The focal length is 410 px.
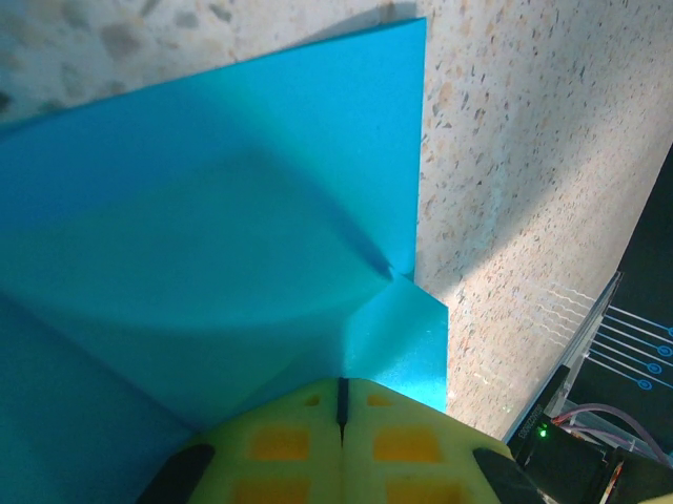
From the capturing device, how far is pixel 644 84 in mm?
219

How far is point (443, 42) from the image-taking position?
0.248 ft

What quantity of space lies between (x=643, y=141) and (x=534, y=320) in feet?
0.534

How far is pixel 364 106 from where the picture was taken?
6.5 centimetres

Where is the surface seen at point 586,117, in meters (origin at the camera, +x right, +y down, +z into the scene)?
(0.099, -0.054, 0.161)

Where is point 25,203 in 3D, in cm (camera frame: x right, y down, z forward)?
(-2.9, -0.4, 3.8)

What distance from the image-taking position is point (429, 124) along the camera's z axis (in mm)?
82

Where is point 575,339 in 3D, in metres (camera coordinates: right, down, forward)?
(0.270, 0.100, 0.457)

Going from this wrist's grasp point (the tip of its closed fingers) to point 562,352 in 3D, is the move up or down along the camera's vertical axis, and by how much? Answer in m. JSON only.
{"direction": "down", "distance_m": 0.069}

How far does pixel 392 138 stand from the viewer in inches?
2.88

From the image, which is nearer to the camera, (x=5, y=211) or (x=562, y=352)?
(x=5, y=211)

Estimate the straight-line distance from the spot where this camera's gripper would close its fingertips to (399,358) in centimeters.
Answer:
1.9

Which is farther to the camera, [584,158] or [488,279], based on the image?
[584,158]

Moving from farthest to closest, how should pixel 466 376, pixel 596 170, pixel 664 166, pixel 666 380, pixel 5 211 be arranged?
pixel 666 380 → pixel 664 166 → pixel 596 170 → pixel 466 376 → pixel 5 211

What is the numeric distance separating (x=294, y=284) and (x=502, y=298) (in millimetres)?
129

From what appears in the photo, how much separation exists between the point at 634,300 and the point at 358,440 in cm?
68.1

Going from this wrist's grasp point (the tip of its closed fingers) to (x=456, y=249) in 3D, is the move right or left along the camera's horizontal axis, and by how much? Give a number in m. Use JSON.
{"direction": "right", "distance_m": 0.033}

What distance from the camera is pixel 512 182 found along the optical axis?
129 mm

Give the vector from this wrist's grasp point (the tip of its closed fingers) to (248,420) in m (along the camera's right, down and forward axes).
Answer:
(-0.016, -0.005, -0.022)

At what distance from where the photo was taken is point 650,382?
615 millimetres

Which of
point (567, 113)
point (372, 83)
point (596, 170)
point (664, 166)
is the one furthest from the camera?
point (664, 166)

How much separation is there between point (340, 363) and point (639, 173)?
1.206 feet

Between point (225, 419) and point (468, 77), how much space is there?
0.271 feet

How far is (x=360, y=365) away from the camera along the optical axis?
0.307ft

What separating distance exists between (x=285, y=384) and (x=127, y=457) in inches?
1.14

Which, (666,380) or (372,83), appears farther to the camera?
(666,380)

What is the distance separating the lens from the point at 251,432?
68mm
